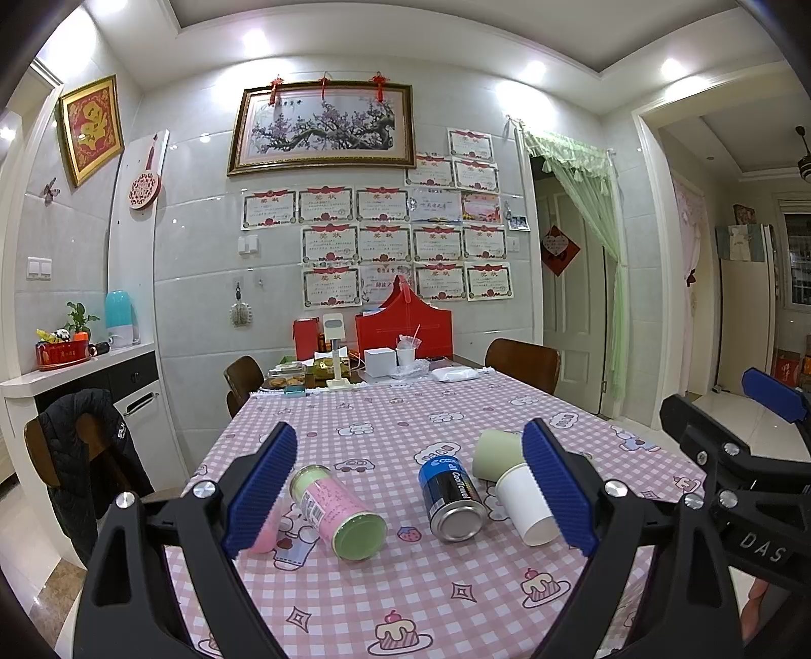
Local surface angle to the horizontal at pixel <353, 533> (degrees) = 83
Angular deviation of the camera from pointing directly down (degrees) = 84
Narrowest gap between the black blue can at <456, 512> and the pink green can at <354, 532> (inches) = 1.9
